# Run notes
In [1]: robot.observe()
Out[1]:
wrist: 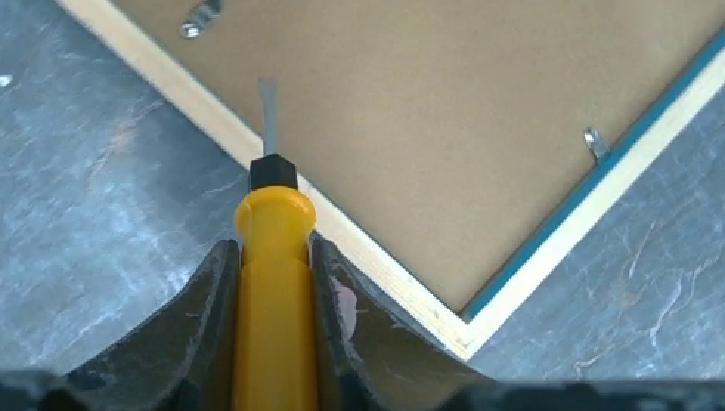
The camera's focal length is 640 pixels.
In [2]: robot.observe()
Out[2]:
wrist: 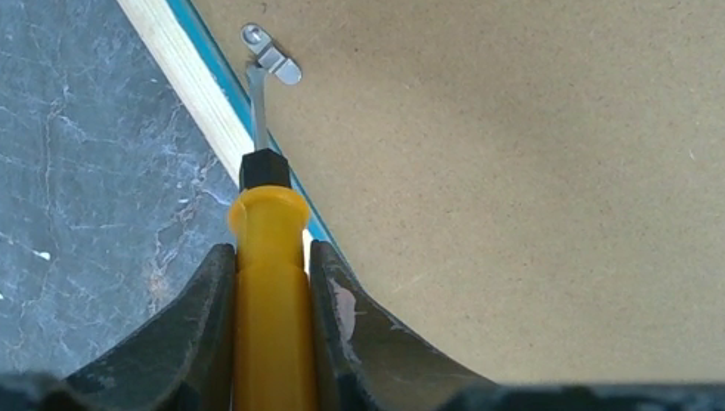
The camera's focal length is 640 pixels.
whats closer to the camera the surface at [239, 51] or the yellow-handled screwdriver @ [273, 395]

the yellow-handled screwdriver @ [273, 395]

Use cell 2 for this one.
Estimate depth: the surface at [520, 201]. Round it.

approximately 0.21 m

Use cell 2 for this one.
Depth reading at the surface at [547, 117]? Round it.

approximately 0.19 m

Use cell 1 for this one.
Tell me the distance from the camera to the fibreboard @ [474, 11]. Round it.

approximately 0.30 m

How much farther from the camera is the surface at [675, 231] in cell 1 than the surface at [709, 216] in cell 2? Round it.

0.18 m

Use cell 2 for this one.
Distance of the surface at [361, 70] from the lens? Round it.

approximately 0.19 m

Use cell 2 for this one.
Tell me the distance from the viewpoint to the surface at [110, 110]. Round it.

approximately 0.23 m

